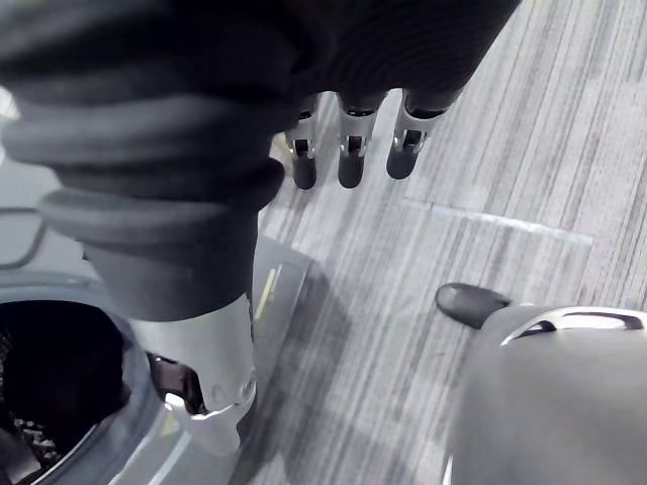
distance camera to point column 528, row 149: 21.8 in
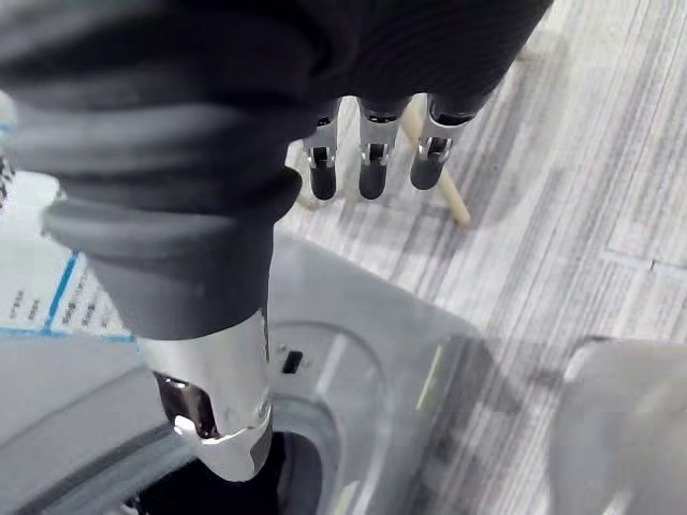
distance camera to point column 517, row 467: 20.1 in
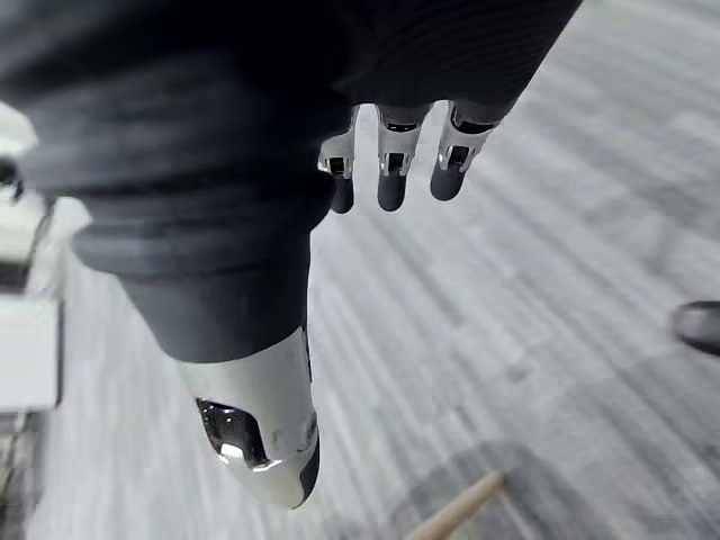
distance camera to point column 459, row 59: 2.7 in
